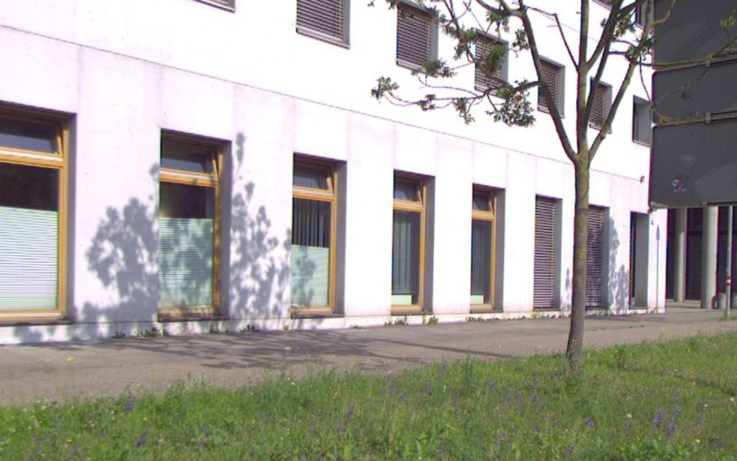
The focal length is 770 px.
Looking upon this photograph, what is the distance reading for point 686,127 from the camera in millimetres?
9451

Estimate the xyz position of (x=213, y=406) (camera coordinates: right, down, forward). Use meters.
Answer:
(-1.20, 1.32, 5.93)

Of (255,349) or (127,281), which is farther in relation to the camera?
(127,281)

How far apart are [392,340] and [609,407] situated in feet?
18.3

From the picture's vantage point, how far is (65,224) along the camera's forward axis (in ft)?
37.4

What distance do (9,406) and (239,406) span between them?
165 cm

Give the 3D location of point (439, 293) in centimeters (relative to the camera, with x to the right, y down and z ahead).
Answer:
(159, 134, 1708)

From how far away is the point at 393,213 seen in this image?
54.2 feet

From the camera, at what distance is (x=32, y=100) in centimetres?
1088

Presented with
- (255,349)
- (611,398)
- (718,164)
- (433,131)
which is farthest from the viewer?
(433,131)

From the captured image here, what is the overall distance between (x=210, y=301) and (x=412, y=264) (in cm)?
556

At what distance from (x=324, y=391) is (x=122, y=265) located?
6.37 meters

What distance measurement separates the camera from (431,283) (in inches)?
669

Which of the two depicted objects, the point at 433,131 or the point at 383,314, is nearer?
the point at 383,314

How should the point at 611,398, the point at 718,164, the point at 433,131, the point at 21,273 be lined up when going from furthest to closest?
the point at 433,131
the point at 21,273
the point at 718,164
the point at 611,398

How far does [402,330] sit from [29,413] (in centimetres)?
938

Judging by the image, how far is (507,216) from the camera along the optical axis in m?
19.0

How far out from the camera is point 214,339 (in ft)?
37.4

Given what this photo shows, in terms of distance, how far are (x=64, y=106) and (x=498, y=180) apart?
34.9ft

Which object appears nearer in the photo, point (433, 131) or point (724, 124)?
point (724, 124)

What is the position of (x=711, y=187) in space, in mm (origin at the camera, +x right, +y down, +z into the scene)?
(4066, -488, 9177)

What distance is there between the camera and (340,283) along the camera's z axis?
15126mm

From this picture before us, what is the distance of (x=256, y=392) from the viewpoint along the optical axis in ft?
21.5
